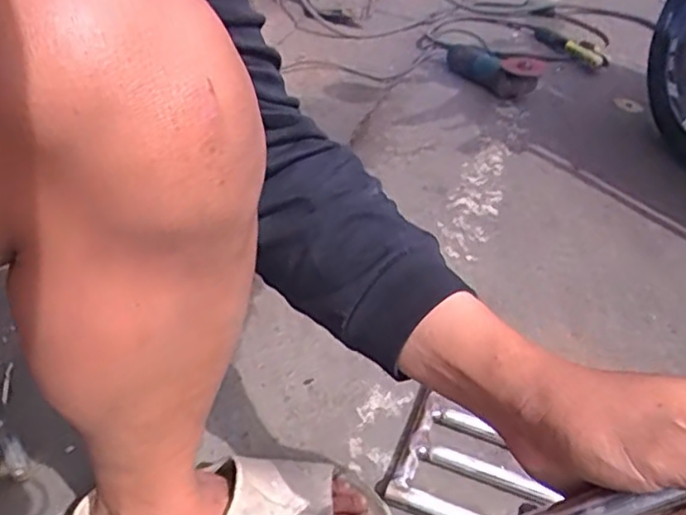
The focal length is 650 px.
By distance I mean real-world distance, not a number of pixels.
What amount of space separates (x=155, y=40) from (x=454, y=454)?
56.2 centimetres

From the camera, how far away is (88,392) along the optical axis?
0.34 meters

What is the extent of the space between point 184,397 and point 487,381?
0.622 feet

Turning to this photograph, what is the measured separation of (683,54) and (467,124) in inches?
16.33

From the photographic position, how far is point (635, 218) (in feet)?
3.56

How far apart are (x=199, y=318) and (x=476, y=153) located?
0.95 meters

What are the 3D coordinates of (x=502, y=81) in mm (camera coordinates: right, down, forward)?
(347, -382, 1390)

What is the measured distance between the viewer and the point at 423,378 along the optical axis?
363mm

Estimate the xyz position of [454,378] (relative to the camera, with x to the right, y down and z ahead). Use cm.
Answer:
(6.0, 6.5, 34.3)

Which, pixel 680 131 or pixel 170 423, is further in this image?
pixel 680 131

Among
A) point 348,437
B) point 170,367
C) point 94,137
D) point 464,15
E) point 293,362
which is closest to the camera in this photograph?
point 94,137

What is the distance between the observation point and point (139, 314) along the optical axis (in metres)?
0.31

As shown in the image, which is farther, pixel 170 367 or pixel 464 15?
pixel 464 15

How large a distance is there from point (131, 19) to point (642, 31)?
67.23 inches

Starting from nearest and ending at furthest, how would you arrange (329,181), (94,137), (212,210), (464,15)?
(94,137), (212,210), (329,181), (464,15)

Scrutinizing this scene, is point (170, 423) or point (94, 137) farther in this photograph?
point (170, 423)

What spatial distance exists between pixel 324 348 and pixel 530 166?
0.62 m

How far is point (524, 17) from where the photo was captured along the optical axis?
1792 mm

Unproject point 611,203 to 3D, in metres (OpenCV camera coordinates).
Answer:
(0.471, -0.095, 1.111)

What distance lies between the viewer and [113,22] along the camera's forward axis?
217mm

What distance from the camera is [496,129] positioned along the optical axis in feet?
4.40

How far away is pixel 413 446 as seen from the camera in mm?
681

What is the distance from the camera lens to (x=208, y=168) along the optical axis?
252 mm
